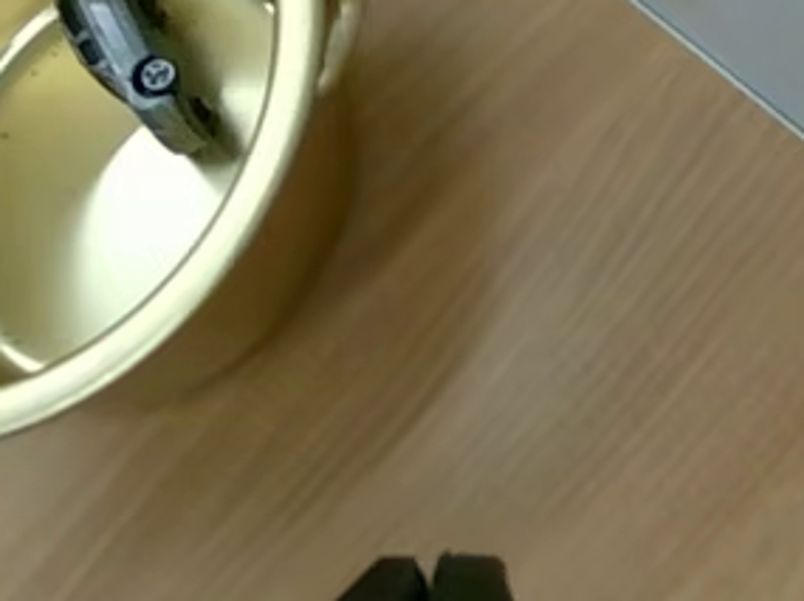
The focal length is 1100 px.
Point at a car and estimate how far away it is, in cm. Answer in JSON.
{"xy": [134, 46], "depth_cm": 28.1}
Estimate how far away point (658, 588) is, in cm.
24.7
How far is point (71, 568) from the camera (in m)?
0.281
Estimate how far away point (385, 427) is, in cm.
27.1
